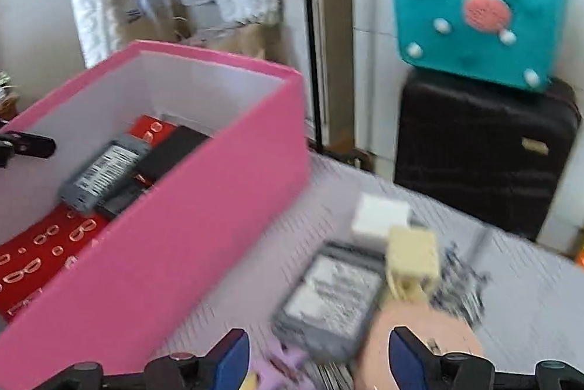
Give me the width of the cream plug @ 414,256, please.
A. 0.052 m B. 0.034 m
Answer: B.
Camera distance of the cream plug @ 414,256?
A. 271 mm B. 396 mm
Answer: A.
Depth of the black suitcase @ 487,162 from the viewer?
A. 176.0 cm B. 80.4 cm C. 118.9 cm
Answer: B.
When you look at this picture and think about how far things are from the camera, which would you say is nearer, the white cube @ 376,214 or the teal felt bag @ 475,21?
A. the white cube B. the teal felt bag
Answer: A.
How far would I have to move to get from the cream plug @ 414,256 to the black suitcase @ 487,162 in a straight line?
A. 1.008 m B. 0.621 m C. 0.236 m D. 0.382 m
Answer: B.
